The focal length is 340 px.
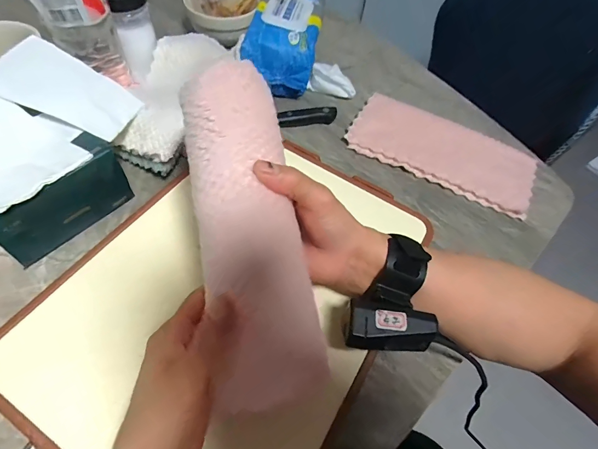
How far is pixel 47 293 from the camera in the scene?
0.957 ft

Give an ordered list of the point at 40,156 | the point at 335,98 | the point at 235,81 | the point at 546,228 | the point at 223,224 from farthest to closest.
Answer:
the point at 335,98, the point at 546,228, the point at 40,156, the point at 235,81, the point at 223,224

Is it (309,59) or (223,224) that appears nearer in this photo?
(223,224)

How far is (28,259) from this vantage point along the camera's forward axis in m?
0.30

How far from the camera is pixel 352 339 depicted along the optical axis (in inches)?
10.11

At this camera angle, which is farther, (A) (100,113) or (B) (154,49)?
(B) (154,49)

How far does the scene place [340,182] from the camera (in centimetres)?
39.4

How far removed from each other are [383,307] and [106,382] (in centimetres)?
22.3

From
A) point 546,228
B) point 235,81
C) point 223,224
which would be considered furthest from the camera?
point 546,228

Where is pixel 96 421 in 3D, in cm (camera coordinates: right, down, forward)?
(-14.8, 14.5, 24.8)

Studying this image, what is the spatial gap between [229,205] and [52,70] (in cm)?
26.7

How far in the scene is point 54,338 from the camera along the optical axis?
275 millimetres

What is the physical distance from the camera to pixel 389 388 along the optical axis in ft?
0.95

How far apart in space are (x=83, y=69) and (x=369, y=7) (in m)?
1.12

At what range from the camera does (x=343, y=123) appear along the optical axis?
46.5 centimetres

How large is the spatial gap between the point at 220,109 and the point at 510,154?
39.5 centimetres

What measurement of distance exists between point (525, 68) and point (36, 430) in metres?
0.70

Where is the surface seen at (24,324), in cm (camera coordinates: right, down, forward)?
(-22.3, 8.2, 27.6)

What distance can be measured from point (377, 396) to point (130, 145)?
0.35 metres

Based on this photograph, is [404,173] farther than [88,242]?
Yes

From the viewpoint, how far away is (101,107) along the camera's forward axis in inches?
13.81

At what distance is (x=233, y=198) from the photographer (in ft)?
0.72

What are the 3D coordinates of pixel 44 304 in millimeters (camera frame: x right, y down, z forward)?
(-215, 68, 286)
